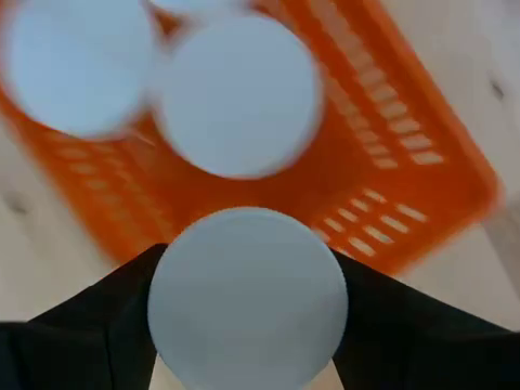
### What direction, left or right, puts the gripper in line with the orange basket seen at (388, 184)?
right

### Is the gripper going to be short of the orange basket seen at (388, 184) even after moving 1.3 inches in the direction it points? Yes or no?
yes

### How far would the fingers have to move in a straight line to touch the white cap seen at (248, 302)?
about 1.3 inches

